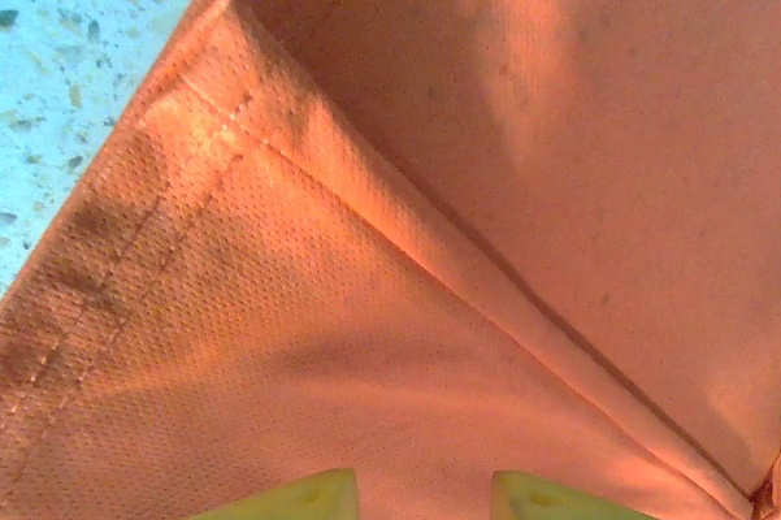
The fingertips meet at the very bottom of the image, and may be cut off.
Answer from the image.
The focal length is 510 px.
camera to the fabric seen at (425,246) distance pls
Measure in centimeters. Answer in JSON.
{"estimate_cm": 12.4}
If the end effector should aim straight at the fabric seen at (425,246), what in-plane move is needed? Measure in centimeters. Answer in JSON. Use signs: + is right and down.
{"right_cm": 0.0, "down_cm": -3.1}
